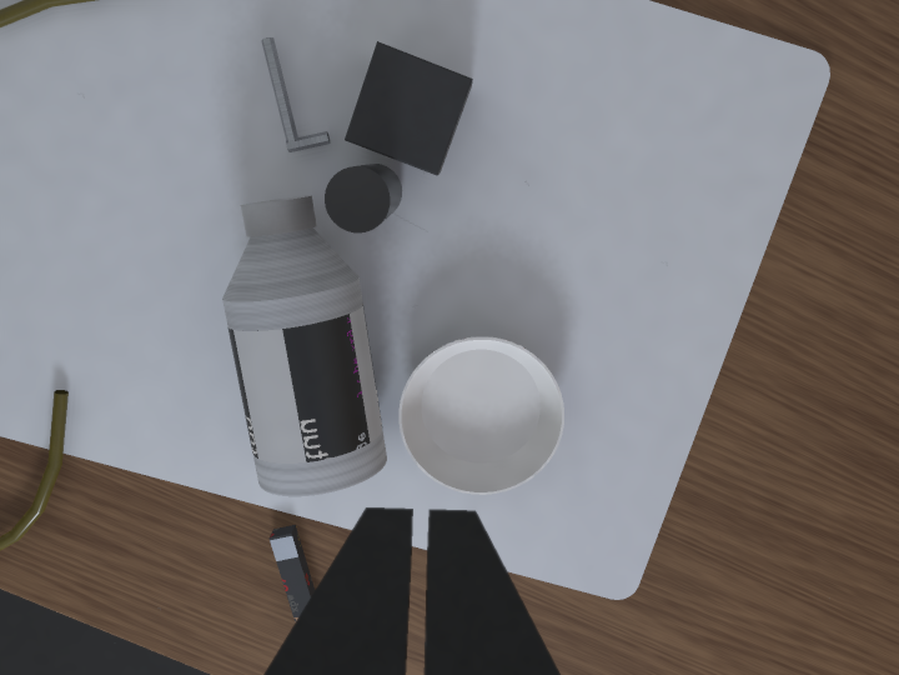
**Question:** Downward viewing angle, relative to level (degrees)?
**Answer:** 77

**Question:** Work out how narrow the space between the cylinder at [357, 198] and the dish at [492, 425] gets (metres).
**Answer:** 0.062

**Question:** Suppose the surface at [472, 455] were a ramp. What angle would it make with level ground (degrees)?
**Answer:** 1

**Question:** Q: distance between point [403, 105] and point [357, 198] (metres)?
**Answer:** 0.045

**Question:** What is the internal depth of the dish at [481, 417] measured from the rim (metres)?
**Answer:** 0.016

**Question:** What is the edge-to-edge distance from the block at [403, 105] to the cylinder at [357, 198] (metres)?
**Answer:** 0.006

